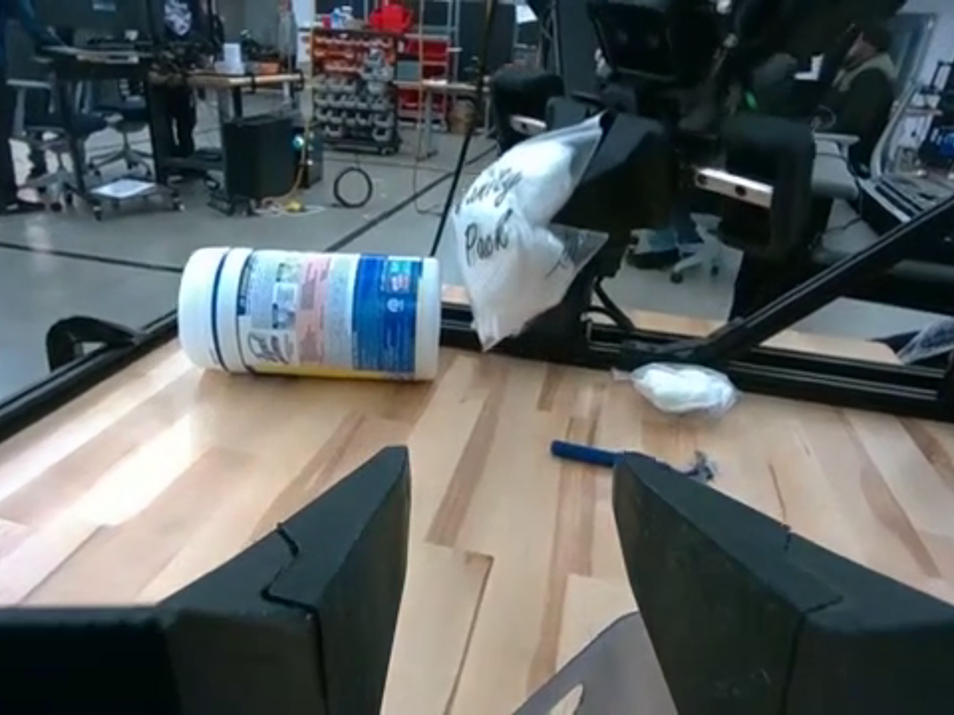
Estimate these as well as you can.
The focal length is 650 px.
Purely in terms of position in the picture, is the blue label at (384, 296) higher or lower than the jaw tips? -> higher
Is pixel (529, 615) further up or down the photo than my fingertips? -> down
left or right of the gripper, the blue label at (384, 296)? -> left
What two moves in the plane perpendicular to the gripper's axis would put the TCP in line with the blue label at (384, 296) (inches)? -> left 3 and down 3
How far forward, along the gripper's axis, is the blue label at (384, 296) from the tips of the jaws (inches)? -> 16
